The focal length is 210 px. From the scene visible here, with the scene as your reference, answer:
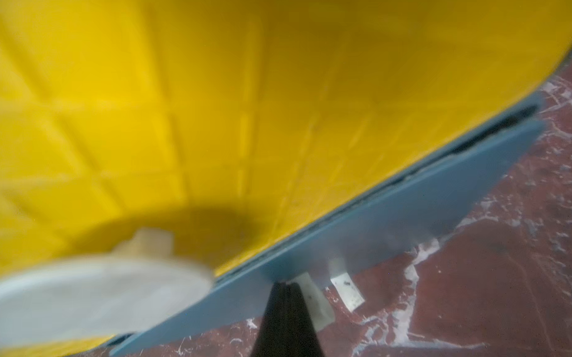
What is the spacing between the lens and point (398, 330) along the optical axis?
16.5 cm

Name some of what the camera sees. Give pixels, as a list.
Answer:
- yellow drawer [217,104]

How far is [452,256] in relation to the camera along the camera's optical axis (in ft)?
0.54

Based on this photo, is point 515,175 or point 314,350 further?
point 515,175

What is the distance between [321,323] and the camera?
0.09 metres

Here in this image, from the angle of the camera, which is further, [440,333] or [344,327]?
[344,327]

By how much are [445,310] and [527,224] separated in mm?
80

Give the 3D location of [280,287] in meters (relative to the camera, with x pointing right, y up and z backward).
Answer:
(-0.002, -0.043, -0.089)

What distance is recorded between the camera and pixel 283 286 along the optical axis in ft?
0.29

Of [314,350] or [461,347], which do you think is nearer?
[314,350]

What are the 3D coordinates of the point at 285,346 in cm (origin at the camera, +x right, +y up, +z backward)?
(0.0, -4.7, -6.3)

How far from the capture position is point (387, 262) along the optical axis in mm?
183

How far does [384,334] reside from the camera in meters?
0.17

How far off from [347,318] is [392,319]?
3.6 cm

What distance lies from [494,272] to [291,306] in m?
0.16

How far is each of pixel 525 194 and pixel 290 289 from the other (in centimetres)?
18.8

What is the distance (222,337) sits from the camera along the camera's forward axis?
240mm

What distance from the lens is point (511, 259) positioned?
14.7 cm
